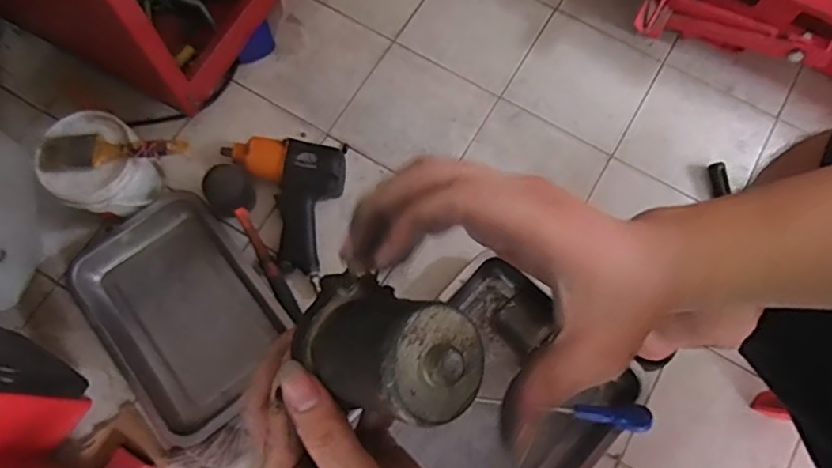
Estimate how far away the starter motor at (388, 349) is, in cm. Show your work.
Opposite edges: (303, 315), (480, 387)
Actual span parallel to the image plane ~ 8.3 cm
Span in pixels = sqrt((480 - 303)**2 + (387 - 315)**2) = 191 px
Focal length ~ 590 px
Depth = focal length * actual span / span in pixels = 590 * 8.3 / 191 = 25.6 cm
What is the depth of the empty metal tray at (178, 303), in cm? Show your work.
Opposite edges: (113, 226), (232, 418)
Actual span parallel to the image plane ~ 31.4 cm
Span in pixels = sqrt((232 - 113)**2 + (418 - 226)**2) = 226 px
Depth = focal length * actual span / span in pixels = 590 * 31.4 / 226 = 82.0 cm
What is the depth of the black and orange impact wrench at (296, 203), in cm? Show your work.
Opposite edges: (283, 138), (284, 272)
Actual span parallel to the image plane ~ 19.4 cm
Span in pixels = sqrt((284 - 283)**2 + (272 - 138)**2) = 134 px
Depth = focal length * actual span / span in pixels = 590 * 19.4 / 134 = 85.4 cm
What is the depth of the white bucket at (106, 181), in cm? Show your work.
Opposite edges: (34, 169), (160, 169)
Actual span parallel to the image plane ~ 17.6 cm
Span in pixels = 160 - 34 = 126 px
Depth = focal length * actual span / span in pixels = 590 * 17.6 / 126 = 82.4 cm
